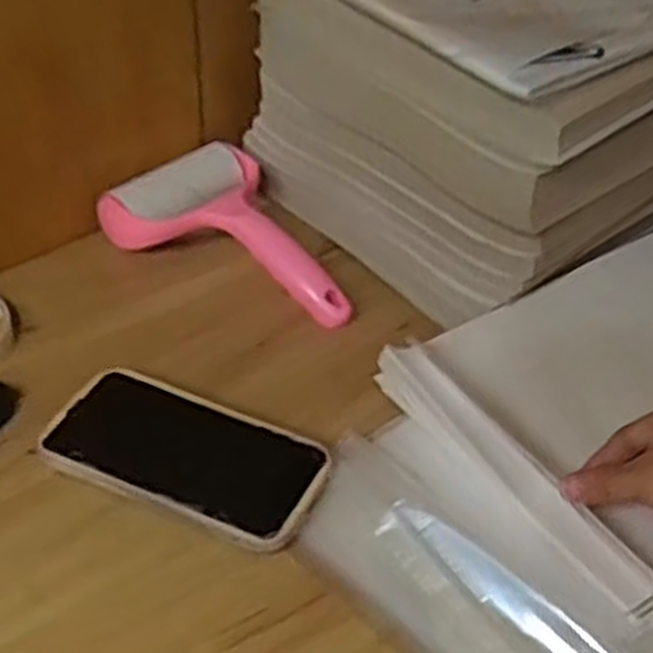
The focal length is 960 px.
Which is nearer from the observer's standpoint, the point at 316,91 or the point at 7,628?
the point at 7,628

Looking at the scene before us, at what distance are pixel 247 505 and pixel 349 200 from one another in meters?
0.28

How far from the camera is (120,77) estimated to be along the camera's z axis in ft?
2.26

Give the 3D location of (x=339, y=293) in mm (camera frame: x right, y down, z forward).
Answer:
(10, -21, 670)

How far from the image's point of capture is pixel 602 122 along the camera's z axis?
595 mm

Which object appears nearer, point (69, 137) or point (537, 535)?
point (537, 535)

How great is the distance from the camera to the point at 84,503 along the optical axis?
53.6 cm

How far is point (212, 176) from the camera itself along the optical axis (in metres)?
0.74

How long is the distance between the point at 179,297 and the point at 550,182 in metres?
0.26

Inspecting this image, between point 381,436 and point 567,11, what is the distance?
297 millimetres

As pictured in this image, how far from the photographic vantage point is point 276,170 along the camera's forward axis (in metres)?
0.76

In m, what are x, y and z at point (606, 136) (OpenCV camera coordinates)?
(0.176, -0.118, 0.607)

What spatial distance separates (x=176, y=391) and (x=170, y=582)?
135 mm

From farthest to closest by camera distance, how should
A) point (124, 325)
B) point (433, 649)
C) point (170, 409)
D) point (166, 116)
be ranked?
point (166, 116) → point (124, 325) → point (170, 409) → point (433, 649)

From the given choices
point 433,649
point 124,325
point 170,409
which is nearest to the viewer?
point 433,649

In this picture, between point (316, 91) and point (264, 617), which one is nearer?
point (264, 617)

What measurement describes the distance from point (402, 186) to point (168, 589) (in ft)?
1.05

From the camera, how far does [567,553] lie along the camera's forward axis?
19.39 inches

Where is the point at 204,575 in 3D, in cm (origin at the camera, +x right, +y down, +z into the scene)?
(-6.5, 13.2, 50.4)

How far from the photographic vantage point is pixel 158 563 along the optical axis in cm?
51.0

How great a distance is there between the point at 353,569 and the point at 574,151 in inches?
11.11

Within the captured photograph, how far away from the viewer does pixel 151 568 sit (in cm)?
50.8

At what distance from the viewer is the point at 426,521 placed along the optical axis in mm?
518
